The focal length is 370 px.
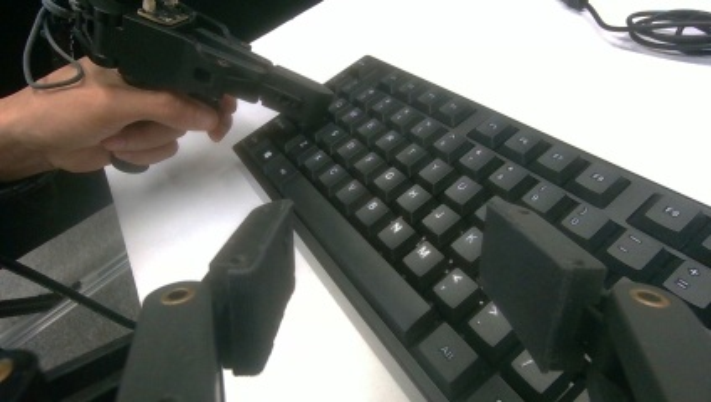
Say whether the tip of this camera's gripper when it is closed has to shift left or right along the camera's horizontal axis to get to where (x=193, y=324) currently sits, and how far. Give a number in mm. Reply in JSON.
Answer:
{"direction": "left", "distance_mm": 35}

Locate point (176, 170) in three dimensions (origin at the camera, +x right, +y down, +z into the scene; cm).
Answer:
(-14.2, -2.5, 29.0)

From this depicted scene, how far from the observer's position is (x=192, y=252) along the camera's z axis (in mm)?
227

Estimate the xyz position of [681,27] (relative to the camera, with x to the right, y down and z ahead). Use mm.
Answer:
(200, -106, 222)

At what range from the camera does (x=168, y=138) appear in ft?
0.792

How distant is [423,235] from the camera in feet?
0.557

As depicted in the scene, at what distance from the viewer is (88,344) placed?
102.9cm

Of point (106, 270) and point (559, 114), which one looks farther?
point (106, 270)

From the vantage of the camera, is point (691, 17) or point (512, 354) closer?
point (512, 354)

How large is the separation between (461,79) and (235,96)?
0.521 feet

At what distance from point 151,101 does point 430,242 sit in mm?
176

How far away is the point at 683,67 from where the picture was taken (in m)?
0.213

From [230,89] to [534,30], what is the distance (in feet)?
0.759

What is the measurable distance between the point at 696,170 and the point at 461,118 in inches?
4.38

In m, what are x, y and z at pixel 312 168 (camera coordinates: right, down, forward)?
(-0.025, -0.019, 0.216)

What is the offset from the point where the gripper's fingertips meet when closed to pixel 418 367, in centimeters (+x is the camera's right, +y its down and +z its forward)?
(1.5, 5.5, 2.2)

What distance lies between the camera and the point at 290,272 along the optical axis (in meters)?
0.096

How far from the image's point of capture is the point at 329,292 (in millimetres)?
183

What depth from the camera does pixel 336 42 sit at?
0.356 metres

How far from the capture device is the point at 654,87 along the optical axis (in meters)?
0.209

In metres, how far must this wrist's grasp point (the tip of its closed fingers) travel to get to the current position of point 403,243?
0.055

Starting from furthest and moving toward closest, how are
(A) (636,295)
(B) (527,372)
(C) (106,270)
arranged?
(C) (106,270), (B) (527,372), (A) (636,295)

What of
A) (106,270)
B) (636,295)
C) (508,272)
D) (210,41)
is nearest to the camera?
(636,295)

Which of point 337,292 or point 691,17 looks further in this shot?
point 691,17

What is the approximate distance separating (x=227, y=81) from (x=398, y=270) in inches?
5.46

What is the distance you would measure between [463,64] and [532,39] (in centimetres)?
5.4

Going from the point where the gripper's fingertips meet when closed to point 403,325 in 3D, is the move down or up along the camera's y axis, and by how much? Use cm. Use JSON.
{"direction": "down", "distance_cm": 4.2}
